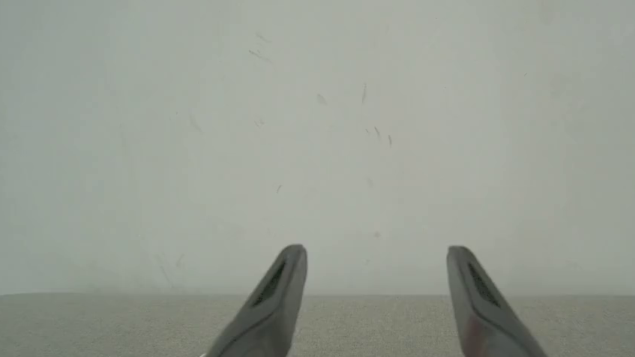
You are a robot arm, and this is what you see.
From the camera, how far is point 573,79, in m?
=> 0.439 m
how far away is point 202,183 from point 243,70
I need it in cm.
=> 18.9 cm
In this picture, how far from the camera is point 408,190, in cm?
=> 53.4 cm
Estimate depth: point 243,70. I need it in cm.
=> 54.1 cm
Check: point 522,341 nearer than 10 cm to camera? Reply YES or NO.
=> YES
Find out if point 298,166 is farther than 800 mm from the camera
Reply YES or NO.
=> NO
